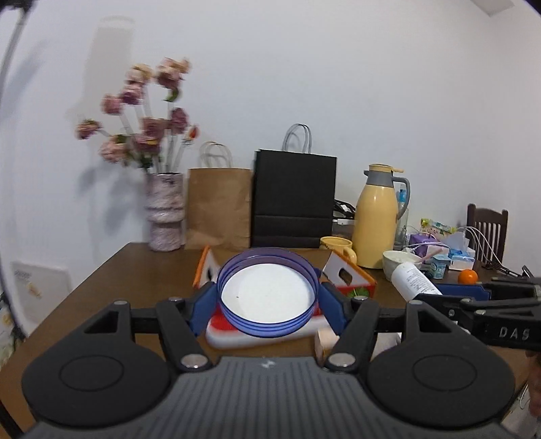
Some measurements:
In the real scene, the spot at pixel x=440, y=276 and the spot at pixel x=462, y=97 are separated by 992 millimetres, point to point.
Relative to the camera, the spot at pixel x=440, y=276 sits at a depth of 626 millimetres.
The spot at pixel x=439, y=186 lies at roughly 962 millimetres from the camera.
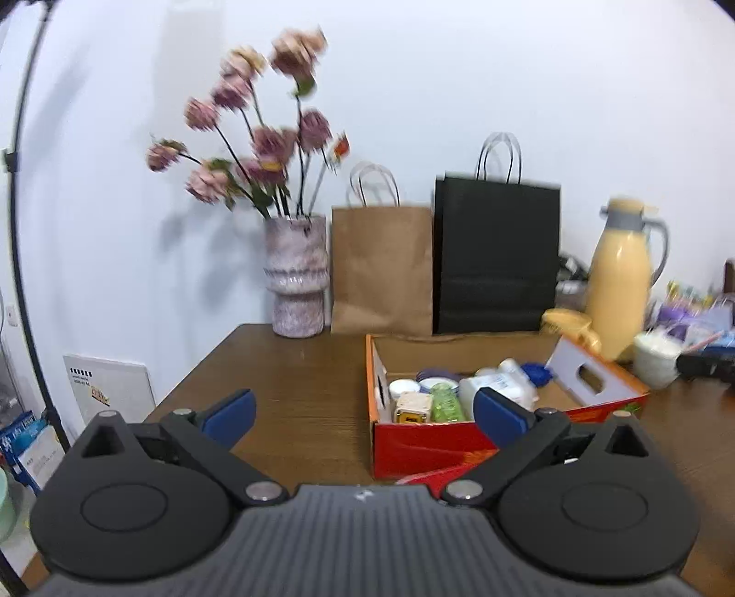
In the real scene, the spot at pixel x=405, y=326 and the spot at pixel x=389, y=27 are separated by 688 millimetres, point to point.
Relative to the camera, the spot at pixel x=179, y=181 sits at a depth of 703 millimetres.
The spot at pixel x=416, y=472 lies at roughly 298 millimetres from the camera.
